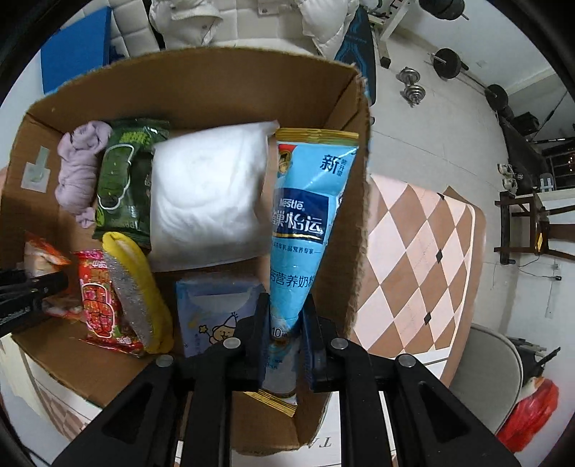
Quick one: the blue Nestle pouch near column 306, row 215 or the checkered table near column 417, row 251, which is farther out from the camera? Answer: checkered table
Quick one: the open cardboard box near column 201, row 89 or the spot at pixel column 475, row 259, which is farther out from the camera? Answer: spot at pixel column 475, row 259
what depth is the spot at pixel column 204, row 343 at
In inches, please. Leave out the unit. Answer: 6.4
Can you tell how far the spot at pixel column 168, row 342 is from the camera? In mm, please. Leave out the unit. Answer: 167
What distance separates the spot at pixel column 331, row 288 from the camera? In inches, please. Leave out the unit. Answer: 5.0
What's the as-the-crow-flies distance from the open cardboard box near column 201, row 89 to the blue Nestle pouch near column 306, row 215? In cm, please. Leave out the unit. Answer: 13.2
